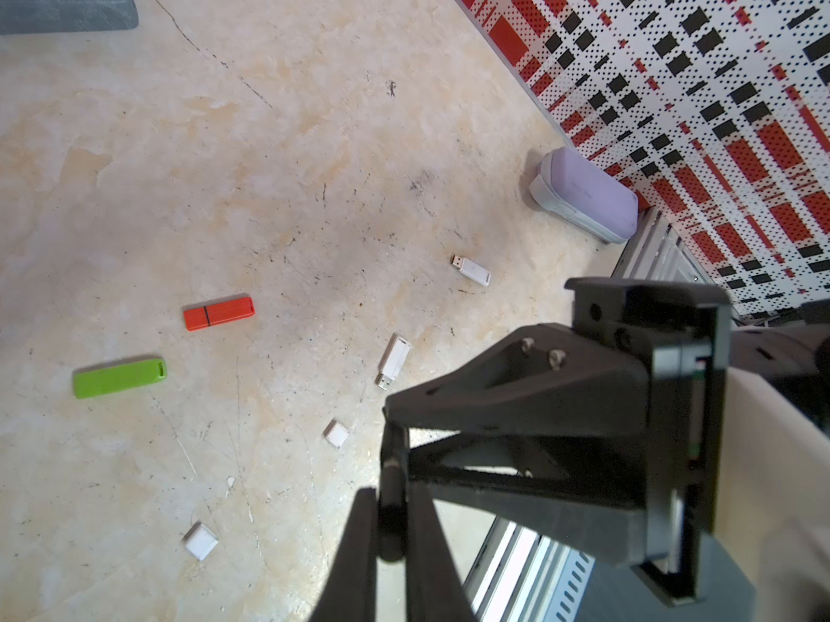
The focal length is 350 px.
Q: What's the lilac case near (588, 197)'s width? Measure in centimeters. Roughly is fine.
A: About 8 cm across.
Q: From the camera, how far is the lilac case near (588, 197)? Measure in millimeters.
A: 480 mm.
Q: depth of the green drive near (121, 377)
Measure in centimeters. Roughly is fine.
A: Roughly 27 cm from the viewpoint.
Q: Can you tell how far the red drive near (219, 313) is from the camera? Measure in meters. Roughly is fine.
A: 0.31 m, roughly.
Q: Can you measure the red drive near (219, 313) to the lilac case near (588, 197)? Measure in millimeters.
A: roughly 478 mm
